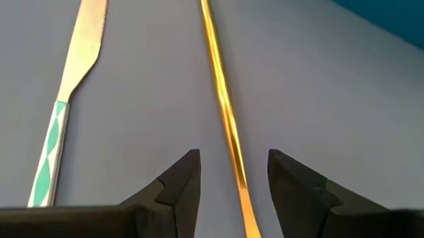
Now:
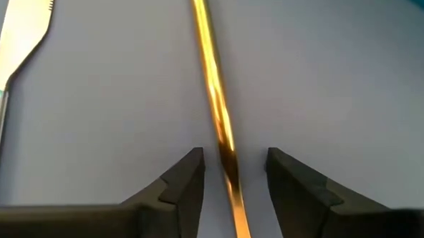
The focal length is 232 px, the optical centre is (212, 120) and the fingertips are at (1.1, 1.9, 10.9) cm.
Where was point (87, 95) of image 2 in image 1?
[127, 106]
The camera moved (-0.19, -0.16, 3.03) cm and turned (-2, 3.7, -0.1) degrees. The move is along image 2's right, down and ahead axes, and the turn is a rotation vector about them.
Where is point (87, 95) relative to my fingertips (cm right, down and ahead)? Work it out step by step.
In image 1: (127, 106)
Lens distortion: small
With the camera's turn undone = (127, 106) rotated by (2, -3.7, 0.1) degrees = (109, 97)
Parallax in x = 109 - 87 = 22 px
Pixels from centre = 109 - 212 = -103 px
Depth = (focal length * move right - pixels from centre * move ahead) / parallax = (232 * (-0.19) - (-103) * 3.03) / 22 = (-44.08 - (-312.09)) / 22 = 268.01 / 22 = 12.2 cm
Right of the camera = (x - centre x) * depth / focal length = (87 - 212) * 12.2 / 232 = -6.6 cm
Down from the camera = (y - centre y) * depth / focal length = (95 - 120) * 12.2 / 232 = -1.3 cm
Offset = (right, down, depth) - fingertips = (-6.6, -1.3, 12.2) - (1.1, 1.9, 10.9) = (-7.7, -3.2, 1.3) cm
Between the fingers? no
